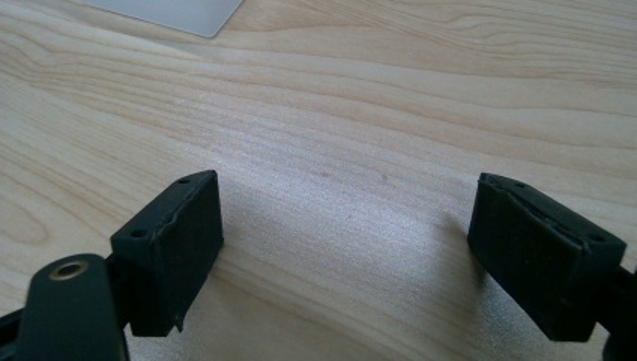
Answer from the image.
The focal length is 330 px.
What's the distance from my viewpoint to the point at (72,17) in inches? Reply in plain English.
It's 5.9 inches away.
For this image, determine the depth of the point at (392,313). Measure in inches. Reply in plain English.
About 3.6 inches.
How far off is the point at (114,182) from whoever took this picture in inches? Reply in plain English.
The camera is 4.4 inches from the point at (114,182).
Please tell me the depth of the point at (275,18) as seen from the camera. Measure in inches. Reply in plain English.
Looks like 5.9 inches.
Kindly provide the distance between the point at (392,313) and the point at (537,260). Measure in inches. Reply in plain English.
Straight line: 1.6 inches.
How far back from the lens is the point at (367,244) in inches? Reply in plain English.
Roughly 4.0 inches.
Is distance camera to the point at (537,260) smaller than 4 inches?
Yes
